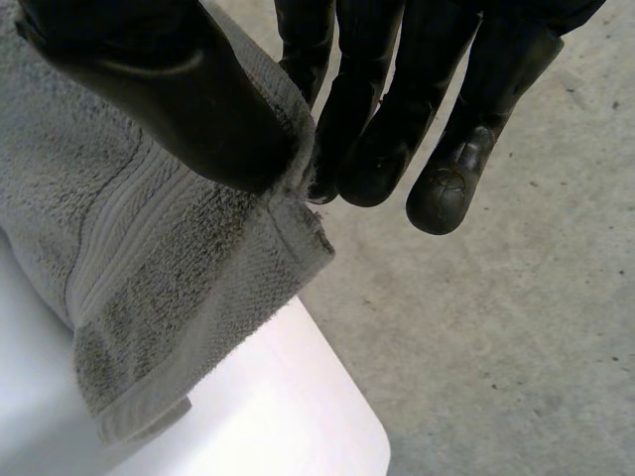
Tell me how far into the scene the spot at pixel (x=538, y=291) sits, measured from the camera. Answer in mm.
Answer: 613 mm
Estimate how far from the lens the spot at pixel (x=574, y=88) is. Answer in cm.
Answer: 57.3 cm
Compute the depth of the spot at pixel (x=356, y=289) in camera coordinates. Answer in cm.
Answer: 71.5 cm
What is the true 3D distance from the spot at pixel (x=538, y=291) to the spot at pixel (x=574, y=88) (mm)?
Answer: 310 mm
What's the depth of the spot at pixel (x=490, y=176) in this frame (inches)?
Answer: 24.6 in
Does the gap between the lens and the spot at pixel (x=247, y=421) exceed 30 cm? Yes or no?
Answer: Yes
